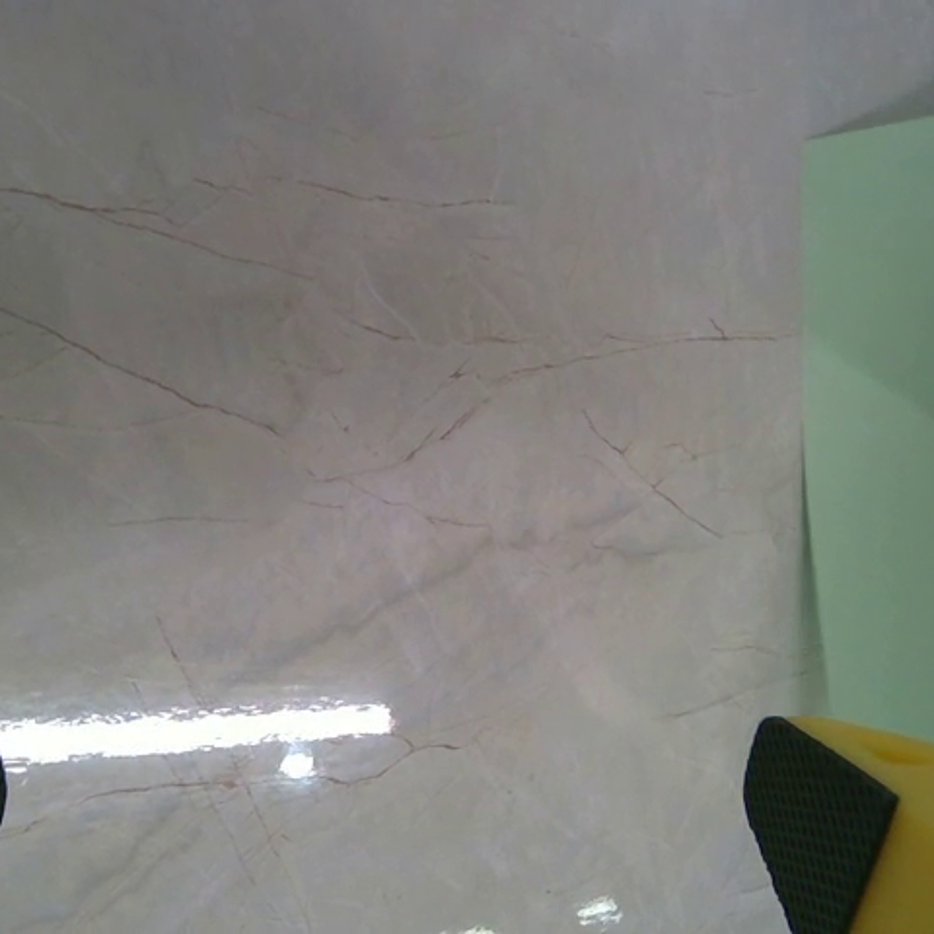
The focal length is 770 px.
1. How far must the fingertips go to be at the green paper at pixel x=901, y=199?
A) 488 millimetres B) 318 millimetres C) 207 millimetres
C
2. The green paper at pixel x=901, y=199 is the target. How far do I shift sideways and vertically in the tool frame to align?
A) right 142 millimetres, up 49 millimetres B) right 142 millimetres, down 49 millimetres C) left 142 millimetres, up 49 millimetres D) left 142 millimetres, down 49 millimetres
A
